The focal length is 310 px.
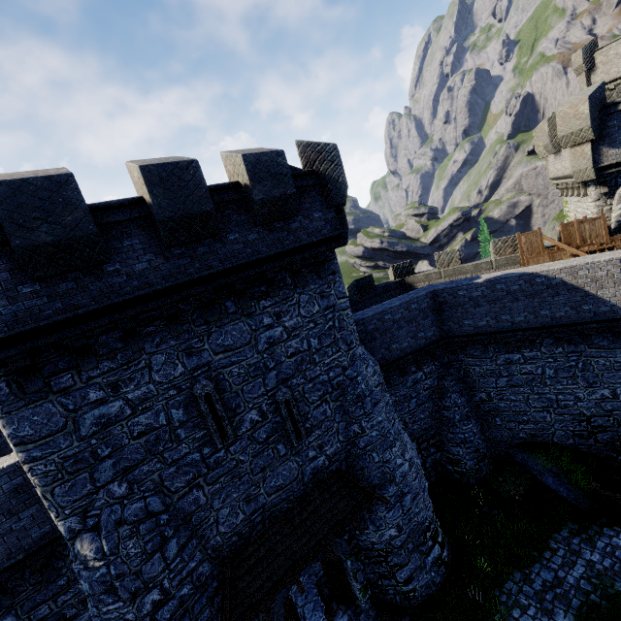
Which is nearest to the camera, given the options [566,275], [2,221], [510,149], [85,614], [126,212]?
[2,221]

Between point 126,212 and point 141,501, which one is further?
point 141,501

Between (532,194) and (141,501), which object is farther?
(532,194)

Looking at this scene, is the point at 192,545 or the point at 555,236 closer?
the point at 192,545

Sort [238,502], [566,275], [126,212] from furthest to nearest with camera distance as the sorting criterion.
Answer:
[566,275], [238,502], [126,212]

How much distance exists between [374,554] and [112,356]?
12015 mm

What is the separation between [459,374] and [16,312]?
57.6 feet

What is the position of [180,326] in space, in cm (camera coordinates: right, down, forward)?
(-338, 42, 811)

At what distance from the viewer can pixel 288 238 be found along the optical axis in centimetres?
945

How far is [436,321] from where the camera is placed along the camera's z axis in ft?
50.9

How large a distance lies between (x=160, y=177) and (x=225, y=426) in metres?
6.67

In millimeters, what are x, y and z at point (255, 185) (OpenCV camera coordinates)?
(-1458, -3316, 8258)

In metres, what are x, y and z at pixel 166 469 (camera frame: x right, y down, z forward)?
(-3.78, 4.16, 8.15)

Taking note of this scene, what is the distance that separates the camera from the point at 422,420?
54.5ft

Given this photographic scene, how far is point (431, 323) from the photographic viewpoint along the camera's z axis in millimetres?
15430

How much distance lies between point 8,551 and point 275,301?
1008 cm

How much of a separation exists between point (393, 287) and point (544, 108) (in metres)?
96.0

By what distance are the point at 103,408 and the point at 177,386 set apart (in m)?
1.65

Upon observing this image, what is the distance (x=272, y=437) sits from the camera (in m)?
9.84

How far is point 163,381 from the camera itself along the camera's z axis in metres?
8.05

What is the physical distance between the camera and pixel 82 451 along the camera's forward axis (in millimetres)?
7152

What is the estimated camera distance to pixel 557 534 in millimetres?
13062

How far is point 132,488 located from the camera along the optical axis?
7715mm
